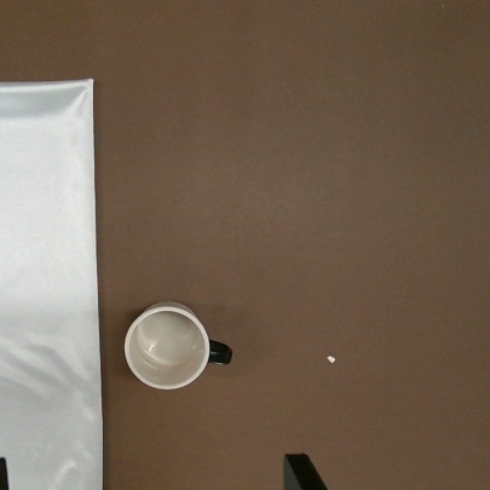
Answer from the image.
**Robot self-check: advance 30 centimeters in gripper direction; still short of the white mug located at (168, 347)?
A. Yes B. No**
A

